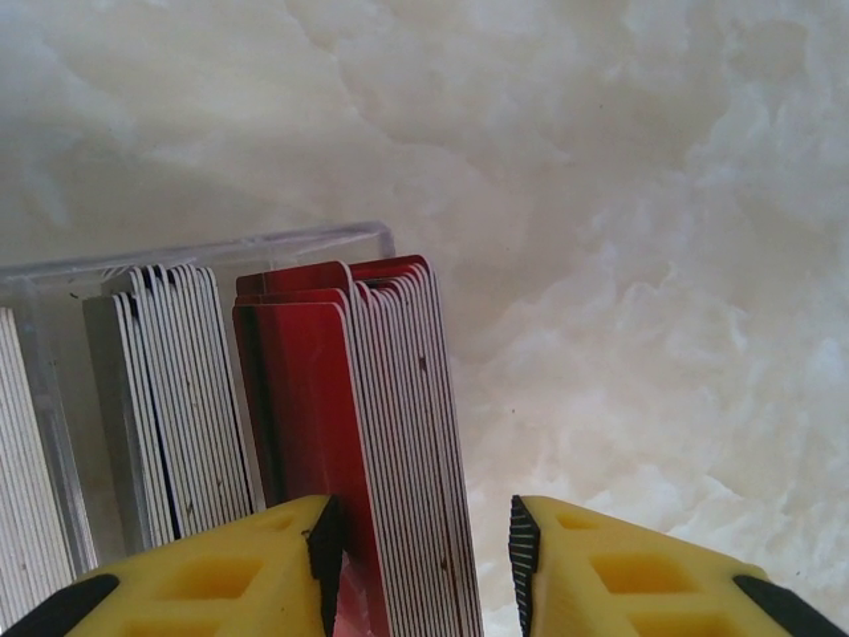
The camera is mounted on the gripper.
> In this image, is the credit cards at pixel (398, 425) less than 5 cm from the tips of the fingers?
yes
